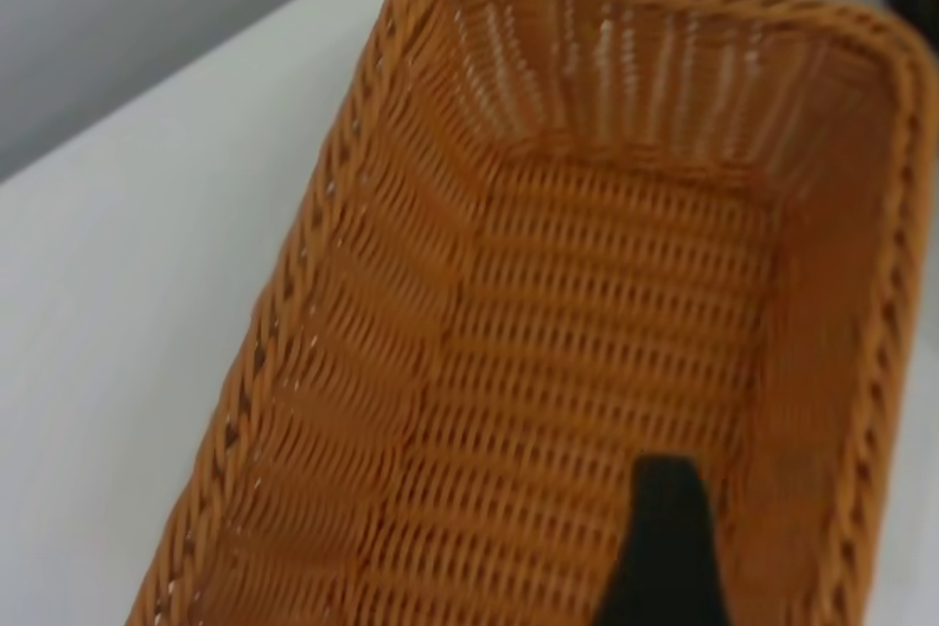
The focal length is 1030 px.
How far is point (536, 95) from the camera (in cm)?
41.5
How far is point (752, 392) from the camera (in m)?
0.38
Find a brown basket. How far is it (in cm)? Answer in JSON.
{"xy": [570, 360], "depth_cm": 39.2}
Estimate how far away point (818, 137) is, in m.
0.39
